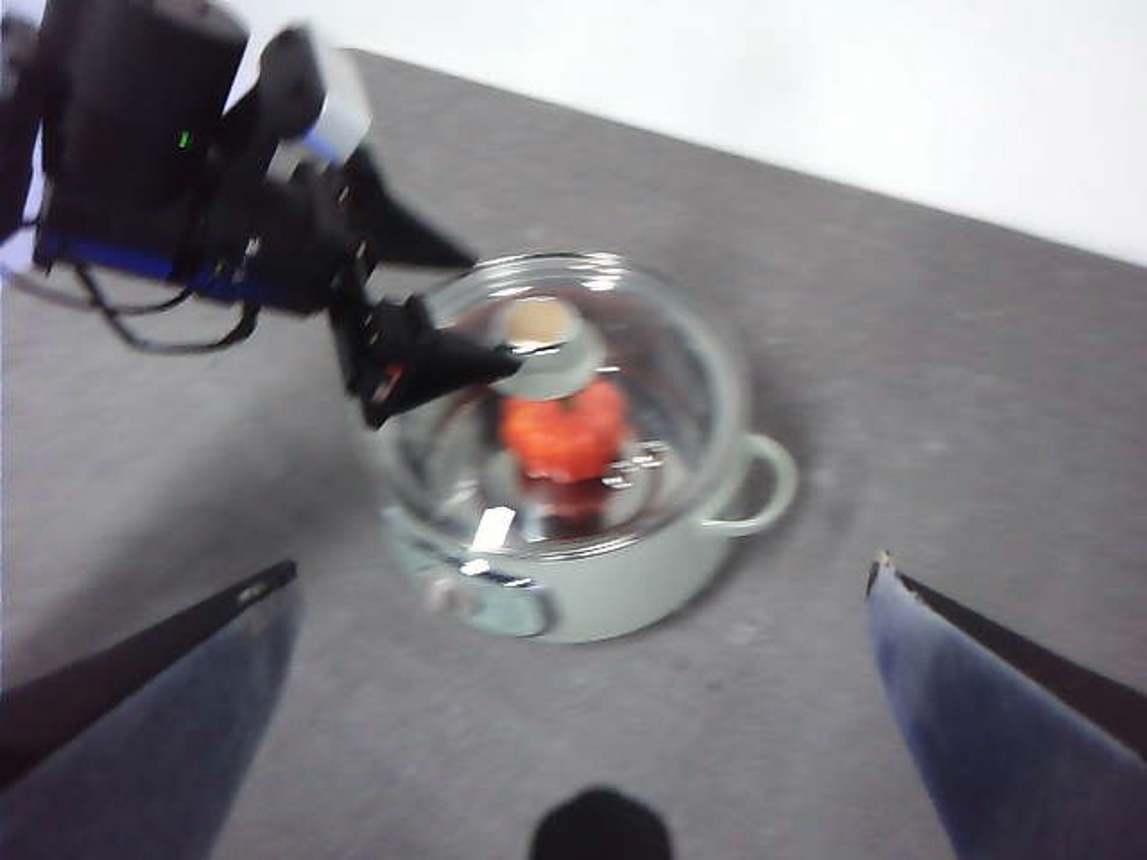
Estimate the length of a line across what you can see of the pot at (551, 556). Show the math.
Actual size ≈ 24.4 cm
Edges: (389, 536), (735, 356)
Size in pixels = sqrt((735 - 389)^2 + (536 - 356)^2) = 390 px
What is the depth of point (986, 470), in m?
0.608
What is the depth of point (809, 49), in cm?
74.0
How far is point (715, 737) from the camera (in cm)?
50.2
